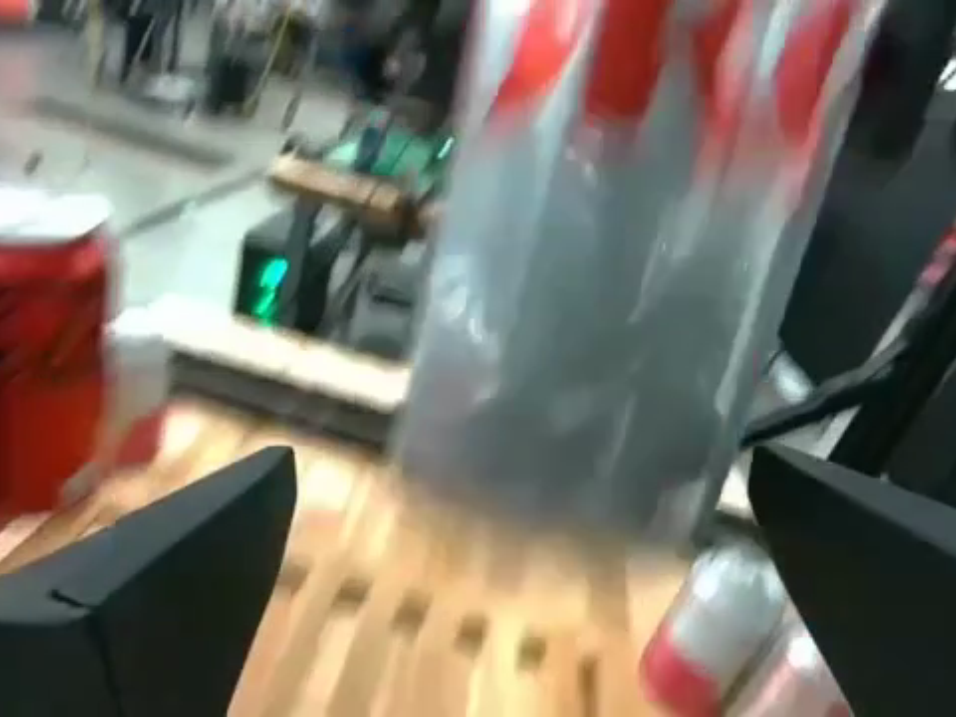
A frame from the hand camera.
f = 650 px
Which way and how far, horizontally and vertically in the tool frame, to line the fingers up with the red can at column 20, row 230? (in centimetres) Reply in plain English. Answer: It's 15.9 cm to the left and 2.5 cm up.
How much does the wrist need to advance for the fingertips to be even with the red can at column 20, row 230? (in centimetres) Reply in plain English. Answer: About 11.7 cm.
